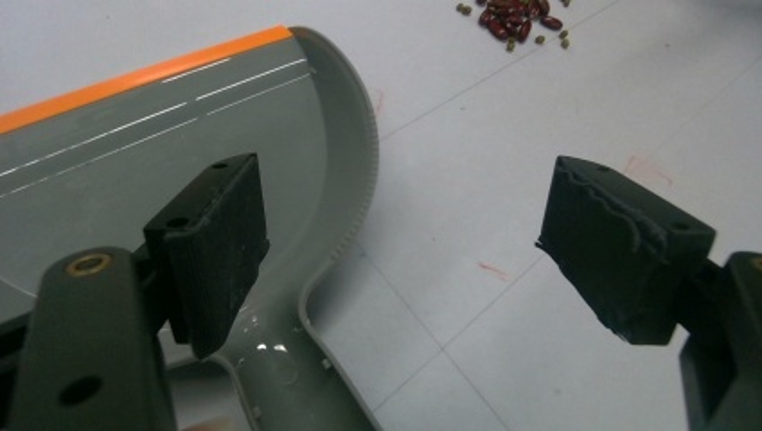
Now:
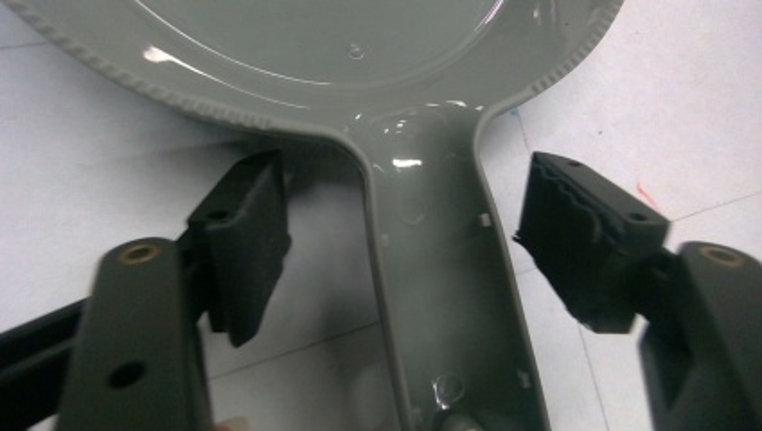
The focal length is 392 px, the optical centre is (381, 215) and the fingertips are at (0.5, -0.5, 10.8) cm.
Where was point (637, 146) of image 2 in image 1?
[466, 237]
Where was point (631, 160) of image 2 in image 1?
[467, 248]
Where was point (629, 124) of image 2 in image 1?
[454, 224]
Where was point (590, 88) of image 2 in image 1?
[411, 213]
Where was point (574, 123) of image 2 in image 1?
[410, 241]
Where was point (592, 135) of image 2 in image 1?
[429, 244]
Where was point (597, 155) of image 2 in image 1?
[440, 256]
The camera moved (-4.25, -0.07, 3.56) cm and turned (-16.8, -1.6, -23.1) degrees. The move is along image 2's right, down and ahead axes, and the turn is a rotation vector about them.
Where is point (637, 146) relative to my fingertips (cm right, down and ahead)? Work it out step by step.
Match in image 1: (466, 237)
Lens distortion: small
Without the rotation = (466, 237) rotated by (16.8, 1.6, 23.1) degrees = (486, 158)
Disparity in x = 486 − 637 = -151 px
Pixels from centre = 486 − 381 = 105 px
Depth = (focal length × move right − pixels from centre × move ahead) / disparity = (392 × (-4.25) − 105 × 3.56) / (-151) = (-1666 − 373.8) / (-151) = -2039.8 / (-151) = 13.5 cm
Right of the camera = (x − centre x) × depth / focal length = (637 − 381) × 13.5 / 392 = 8.8 cm
Down from the camera = (y − centre y) × depth / focal length = (146 − 215) × 13.5 / 392 = -2.4 cm
Offset = (right, down, depth) − fingertips = (8.8, -2.4, 13.5) − (0.5, -0.5, 10.8) = (8.3, -1.9, 2.7) cm
Is that point where the fingertips would close? no
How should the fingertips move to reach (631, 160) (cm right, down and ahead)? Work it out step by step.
Match in image 1: (467, 248)
Lens distortion: small
Without the rotation = (467, 248) rotated by (16.8, 1.6, 23.1) degrees = (482, 169)
Disparity in x = 482 − 631 = -149 px
Pixels from centre = 482 − 381 = 101 px
Depth = (focal length × move right − pixels from centre × move ahead) / disparity = (392 × (-4.25) − 101 × 3.56) / (-149) = (-1666 − 359.56) / (-149) = -2025.56 / (-149) = 13.6 cm
Right of the camera = (x − centre x) × depth / focal length = (631 − 381) × 13.6 / 392 = 8.7 cm
Down from the camera = (y − centre y) × depth / focal length = (160 − 215) × 13.6 / 392 = -1.9 cm
Offset = (right, down, depth) − fingertips = (8.7, -1.9, 13.6) − (0.5, -0.5, 10.8) = (8.2, -1.4, 2.8) cm
Is that point where the fingertips would close? no
